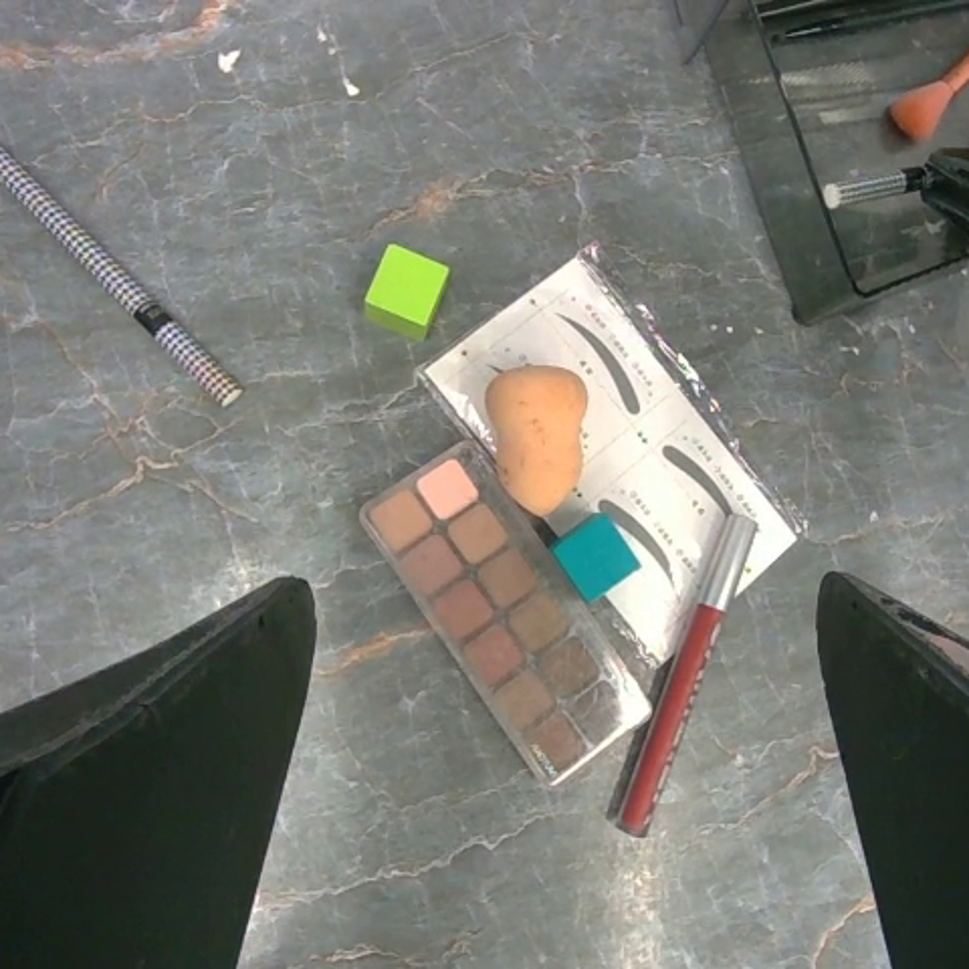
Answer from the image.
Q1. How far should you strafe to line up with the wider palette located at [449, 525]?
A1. The left-right offset of the wider palette located at [449, 525] with respect to the end effector is 2 in left.

